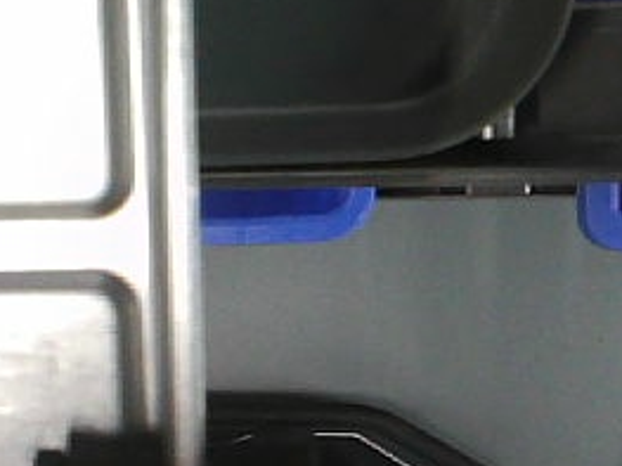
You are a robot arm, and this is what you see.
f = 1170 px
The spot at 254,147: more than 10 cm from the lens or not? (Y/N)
Y
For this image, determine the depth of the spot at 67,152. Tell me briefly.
Depth: 12.8 cm.
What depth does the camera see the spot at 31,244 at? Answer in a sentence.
Its depth is about 13.1 cm.
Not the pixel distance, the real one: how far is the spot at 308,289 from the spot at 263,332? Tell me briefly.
5.4 cm or so.
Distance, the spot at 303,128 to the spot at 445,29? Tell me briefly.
About 3.6 cm, straight-line.
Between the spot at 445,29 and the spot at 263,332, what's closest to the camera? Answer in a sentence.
The spot at 445,29 is closer.
